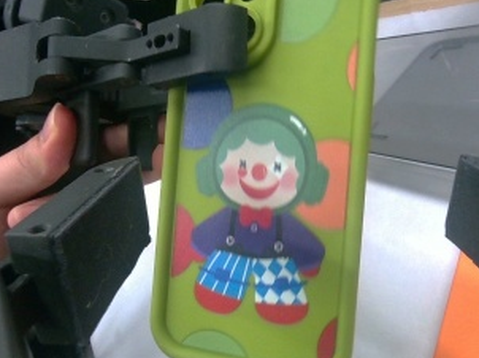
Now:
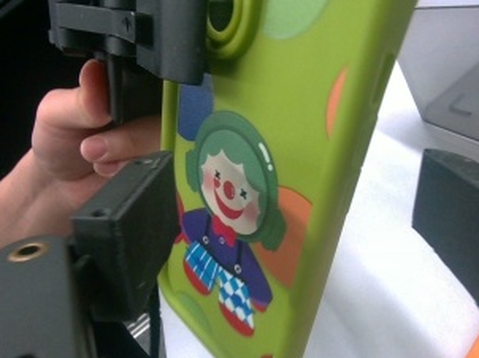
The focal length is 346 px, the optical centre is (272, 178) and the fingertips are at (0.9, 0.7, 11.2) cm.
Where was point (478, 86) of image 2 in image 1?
[388, 112]
